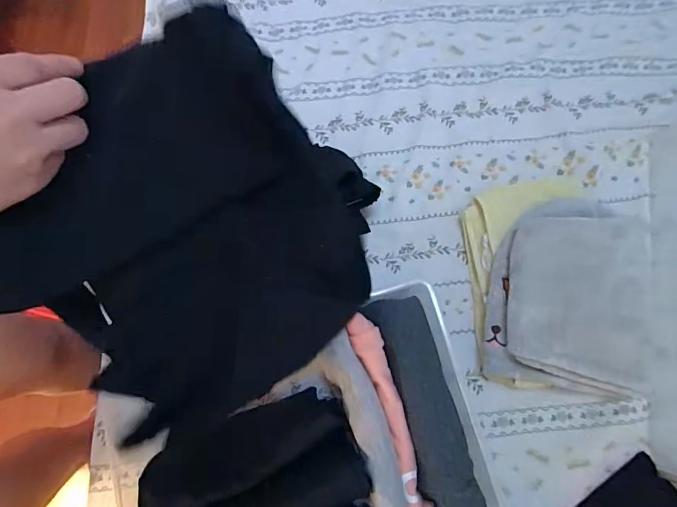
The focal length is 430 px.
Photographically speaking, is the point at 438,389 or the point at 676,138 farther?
the point at 676,138

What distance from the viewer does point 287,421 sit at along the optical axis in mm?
421

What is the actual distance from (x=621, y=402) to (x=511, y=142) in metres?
0.349

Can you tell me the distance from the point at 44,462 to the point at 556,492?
2.160 ft

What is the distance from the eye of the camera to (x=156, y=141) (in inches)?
11.53

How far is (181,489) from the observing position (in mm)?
387

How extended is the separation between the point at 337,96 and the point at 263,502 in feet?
1.660

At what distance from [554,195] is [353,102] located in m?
0.294

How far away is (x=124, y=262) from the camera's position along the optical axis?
284 millimetres

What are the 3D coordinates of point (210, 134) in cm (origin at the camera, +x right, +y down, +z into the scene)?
(-8.9, -8.3, 29.8)

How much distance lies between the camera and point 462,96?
605 mm

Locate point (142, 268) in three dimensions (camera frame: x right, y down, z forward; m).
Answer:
(-0.132, 0.010, 0.288)

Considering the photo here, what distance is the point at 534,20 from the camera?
632mm

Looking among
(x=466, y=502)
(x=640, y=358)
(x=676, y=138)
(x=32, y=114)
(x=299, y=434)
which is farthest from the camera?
(x=676, y=138)

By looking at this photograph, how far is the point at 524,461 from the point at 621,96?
0.507 metres

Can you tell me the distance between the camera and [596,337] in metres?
0.450

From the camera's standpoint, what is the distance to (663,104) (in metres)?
0.600

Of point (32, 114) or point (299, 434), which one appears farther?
point (299, 434)

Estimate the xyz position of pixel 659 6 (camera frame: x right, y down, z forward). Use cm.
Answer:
(48.3, -37.3, 64.4)

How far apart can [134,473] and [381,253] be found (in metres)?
0.385

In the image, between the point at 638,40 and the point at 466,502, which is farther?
the point at 638,40

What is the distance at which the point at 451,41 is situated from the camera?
0.622 meters

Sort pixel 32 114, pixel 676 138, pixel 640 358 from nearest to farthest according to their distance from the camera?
pixel 32 114 → pixel 640 358 → pixel 676 138
